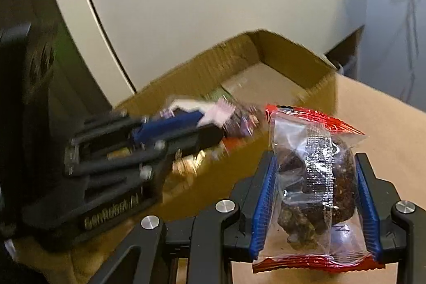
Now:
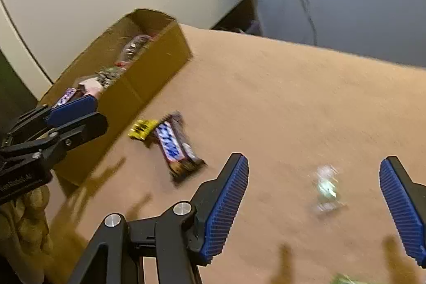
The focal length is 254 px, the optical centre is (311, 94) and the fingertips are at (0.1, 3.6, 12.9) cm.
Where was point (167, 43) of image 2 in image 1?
[322, 96]
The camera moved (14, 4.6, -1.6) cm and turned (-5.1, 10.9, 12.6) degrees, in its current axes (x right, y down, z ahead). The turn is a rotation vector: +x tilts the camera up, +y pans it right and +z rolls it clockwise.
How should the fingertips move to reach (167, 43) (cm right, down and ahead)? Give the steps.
Same point in image 1: (322, 96)
Lens distortion: too large to triangulate
Estimated depth ≈ 27.7 cm
Right of the camera ≈ -18.1 cm
Down from the camera ≈ -6.4 cm
From the fingertips = (right, down, depth) - fingertips = (-18.1, -6.4, 27.7) - (0.1, 3.6, 12.9) = (-18.2, -10.0, 14.8) cm
Between the fingers? no
